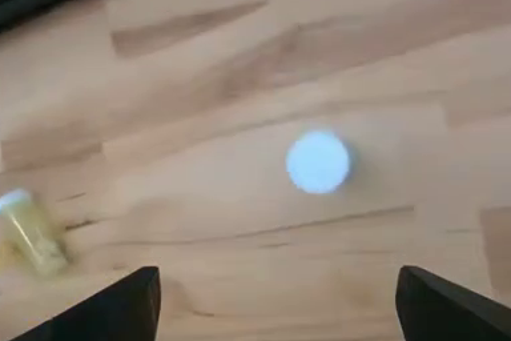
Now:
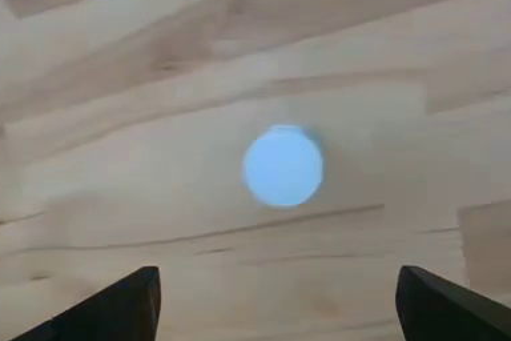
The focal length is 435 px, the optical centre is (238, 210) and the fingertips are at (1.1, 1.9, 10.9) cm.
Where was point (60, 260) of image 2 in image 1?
[137, 253]
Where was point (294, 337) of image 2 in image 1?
[335, 326]
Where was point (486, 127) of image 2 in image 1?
[500, 138]
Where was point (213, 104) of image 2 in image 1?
[268, 124]
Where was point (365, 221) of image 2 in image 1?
[396, 221]
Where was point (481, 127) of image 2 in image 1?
[495, 138]
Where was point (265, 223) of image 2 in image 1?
[308, 222]
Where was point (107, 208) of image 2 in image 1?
[178, 210]
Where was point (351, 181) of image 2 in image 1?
[383, 186]
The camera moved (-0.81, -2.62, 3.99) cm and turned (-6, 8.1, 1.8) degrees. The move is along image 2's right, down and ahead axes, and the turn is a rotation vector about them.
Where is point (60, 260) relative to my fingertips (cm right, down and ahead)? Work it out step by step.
In image 1: (137, 253)
Lens distortion: small
With the camera's turn undone = (137, 253) rotated by (6, -8.1, -1.8) degrees = (71, 212)
Disparity in y = 212 - 260 = -48 px
Pixels from centre = 212 - 210 = 2 px
Depth = (focal length * move down - pixels from centre * move ahead) / disparity = (435 * (-2.62) - 2 * 3.99) / (-48) = (-1139.7 - 7.98) / (-48) = -1147.68 / (-48) = 23.9 cm
Right of the camera = (x - centre x) * depth / focal length = (60 - 238) * 23.9 / 435 = -9.8 cm
Down from the camera = (y - centre y) * depth / focal length = (260 - 210) * 23.9 / 435 = 2.7 cm
Offset = (right, down, depth) - fingertips = (-9.8, 2.7, 23.9) - (1.1, 1.9, 10.9) = (-10.9, 0.8, 13.0) cm
Is that point where the fingertips would close? no
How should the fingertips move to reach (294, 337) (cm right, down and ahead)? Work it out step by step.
In image 1: (335, 326)
Lens distortion: small
With the camera's turn undone = (335, 326) rotated by (6, -8.1, -1.8) degrees = (273, 274)
Disparity in y = 274 - 337 = -63 px
Pixels from centre = 274 - 210 = 64 px
Depth = (focal length * move down - pixels from centre * move ahead) / disparity = (435 * (-2.62) - 64 * 3.99) / (-63) = (-1139.7 - 255.36) / (-63) = -1395.06 / (-63) = 22.1 cm
Right of the camera = (x - centre x) * depth / focal length = (294 - 238) * 22.1 / 435 = 2.8 cm
Down from the camera = (y - centre y) * depth / focal length = (337 - 210) * 22.1 / 435 = 6.5 cm
Offset = (right, down, depth) - fingertips = (2.8, 6.5, 22.1) - (1.1, 1.9, 10.9) = (1.7, 4.6, 11.2) cm
Is that point where the fingertips would close? no
